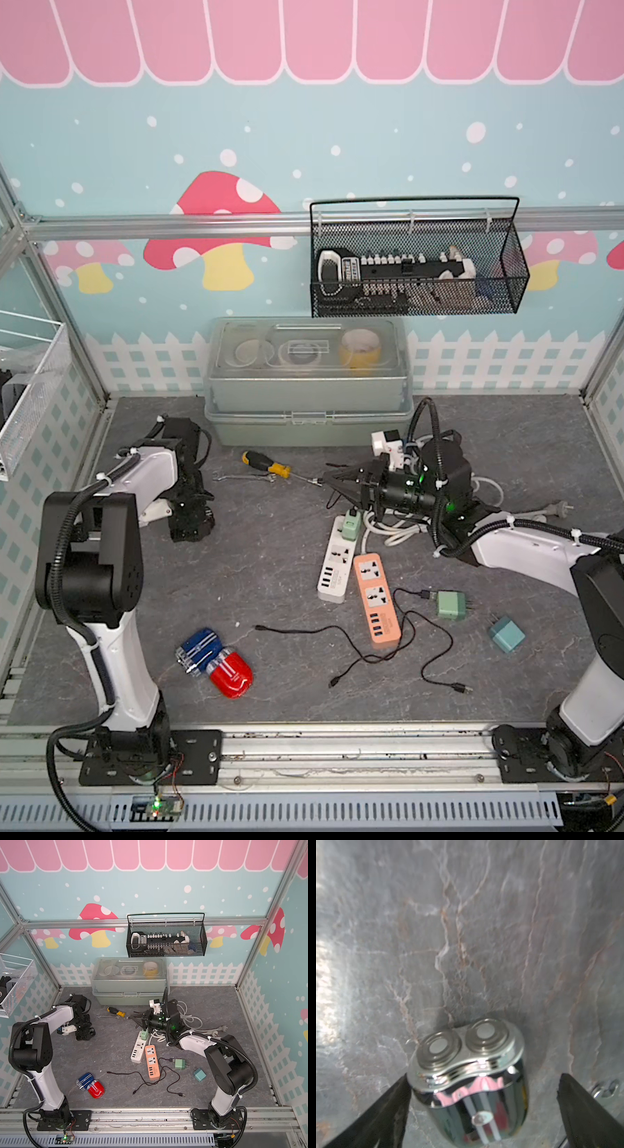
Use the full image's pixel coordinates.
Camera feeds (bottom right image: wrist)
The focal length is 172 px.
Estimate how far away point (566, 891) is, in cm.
7.9
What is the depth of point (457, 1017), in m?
0.10
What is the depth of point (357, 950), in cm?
7.4
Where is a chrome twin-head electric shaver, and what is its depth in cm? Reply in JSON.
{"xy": [468, 1080], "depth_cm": 7.4}
